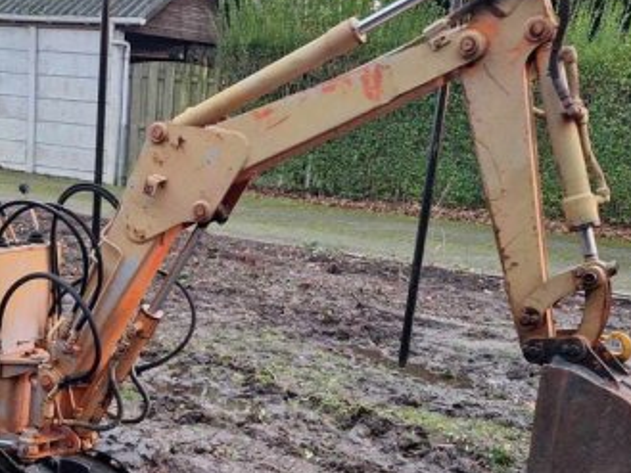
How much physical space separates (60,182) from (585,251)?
583 inches

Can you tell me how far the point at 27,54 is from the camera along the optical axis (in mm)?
18287

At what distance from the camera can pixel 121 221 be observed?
4488 mm

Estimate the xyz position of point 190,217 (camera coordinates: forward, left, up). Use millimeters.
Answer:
(4337, 479, 74)

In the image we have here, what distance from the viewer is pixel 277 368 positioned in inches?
313

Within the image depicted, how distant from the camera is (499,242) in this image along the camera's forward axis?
4.15 metres

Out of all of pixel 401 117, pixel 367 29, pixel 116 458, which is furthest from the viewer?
pixel 401 117

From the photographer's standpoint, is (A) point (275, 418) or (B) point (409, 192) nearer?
(A) point (275, 418)

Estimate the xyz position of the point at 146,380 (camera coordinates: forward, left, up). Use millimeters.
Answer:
(7389, 1119, -952)

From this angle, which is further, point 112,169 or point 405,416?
point 112,169

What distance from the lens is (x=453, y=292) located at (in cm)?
1143

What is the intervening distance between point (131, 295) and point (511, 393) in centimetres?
401

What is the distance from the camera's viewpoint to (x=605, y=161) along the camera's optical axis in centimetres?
1571

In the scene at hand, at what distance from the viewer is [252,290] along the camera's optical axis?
10.7 m

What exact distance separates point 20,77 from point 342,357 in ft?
38.1

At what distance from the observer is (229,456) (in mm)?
6125

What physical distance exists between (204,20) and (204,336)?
1204cm

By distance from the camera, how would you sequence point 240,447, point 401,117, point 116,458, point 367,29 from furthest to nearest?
1. point 401,117
2. point 240,447
3. point 116,458
4. point 367,29

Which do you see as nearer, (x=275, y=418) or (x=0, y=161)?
(x=275, y=418)

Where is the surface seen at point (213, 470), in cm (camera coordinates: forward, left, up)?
(590, 53, -124)

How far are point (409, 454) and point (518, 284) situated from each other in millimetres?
2598

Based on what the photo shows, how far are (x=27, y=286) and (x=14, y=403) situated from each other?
494 millimetres

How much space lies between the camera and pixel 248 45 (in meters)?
18.0
